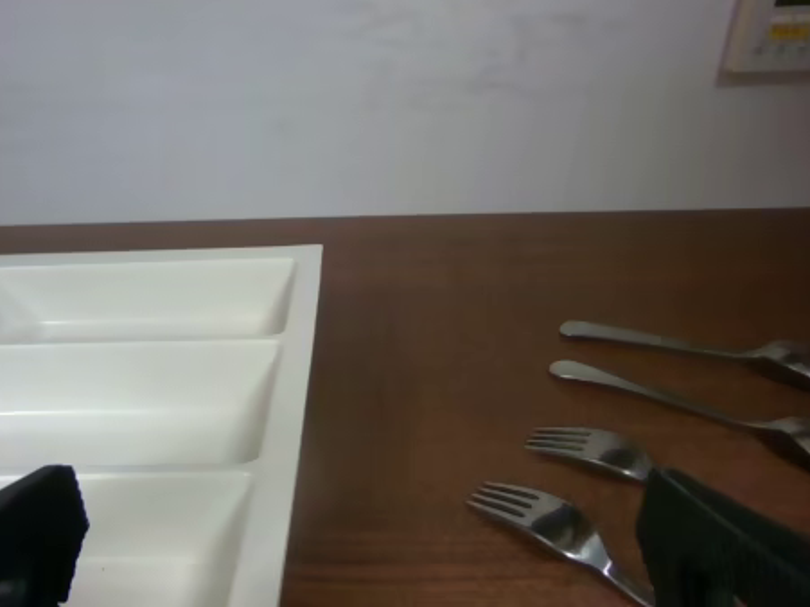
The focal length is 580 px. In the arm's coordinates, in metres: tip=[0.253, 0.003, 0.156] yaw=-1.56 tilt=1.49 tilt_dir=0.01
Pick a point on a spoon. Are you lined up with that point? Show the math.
Spoon: at (809, 439)
Spot straight below the gripper: below the picture
Offset right in the picture ≈ 0.241 m
Offset up in the picture ≈ 0.168 m
Picture right, in the arm's axes = (cos(yaw), sin(yaw)) = (cos(-1.56), sin(-1.56)) = (0.011, -1.000)
Picture up, in the arm's axes = (-sin(yaw), cos(yaw)) = (1.000, 0.011)
Move = offset right · picture right + offset up · picture up = 0.241 · (0.011, -1.000) + 0.168 · (1.000, 0.011) = (0.171, -0.239) m
Goal = tip + move = (0.253, 0.003) + (0.171, -0.239) = (0.424, -0.236) m
Distance to move = √(0.171² + (-0.239)²) = 0.294 m
Lined up (within 0.02 m)? 0.294 ≥ 0.02, so no
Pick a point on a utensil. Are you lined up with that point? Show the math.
Utensil: at (521, 507)
Spot straight below the gripper: below the picture
Offset right in the picture ≈ 0.076 m
Offset up in the picture ≈ 0.130 m
Picture right, in the arm's axes = (cos(yaw), sin(yaw)) = (cos(-1.56), sin(-1.56)) = (0.011, -1.000)
Picture up, in the arm's axes = (-sin(yaw), cos(yaw)) = (1.000, 0.011)
Move = offset right · picture right + offset up · picture up = 0.076 · (0.011, -1.000) + 0.130 · (1.000, 0.011) = (0.131, -0.075) m
Goal = tip + move = (0.253, 0.003) + (0.131, -0.075) = (0.384, -0.072) m
Distance to move = √(0.131² + (-0.075)²) = 0.151 m
Lined up (within 0.02 m)? 0.151 ≥ 0.02, so no
